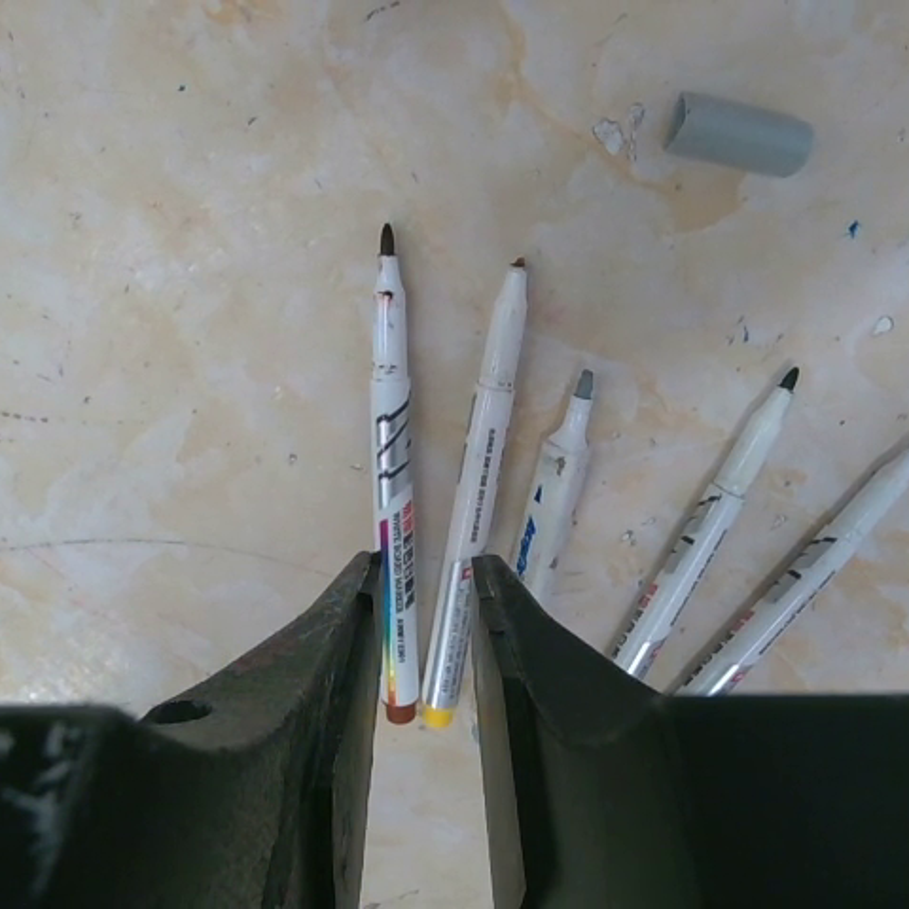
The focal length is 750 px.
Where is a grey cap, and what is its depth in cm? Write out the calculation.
Location: (716, 131)
Opposite edges: (672, 120), (808, 152)
Size in pixels = sqrt((808 - 672)^2 + (152 - 120)^2) = 140 px
Physical size: about 3.1 cm
Depth = focal length * physical size / size in pixels = 750 * 3.1 / 140 = 16.6 cm
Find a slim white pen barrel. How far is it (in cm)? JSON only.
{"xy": [837, 540], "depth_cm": 19.5}
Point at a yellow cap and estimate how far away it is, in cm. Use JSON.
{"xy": [438, 718], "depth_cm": 20.9}
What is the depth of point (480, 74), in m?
0.166
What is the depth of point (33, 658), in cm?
21.3
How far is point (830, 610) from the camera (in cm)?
21.1
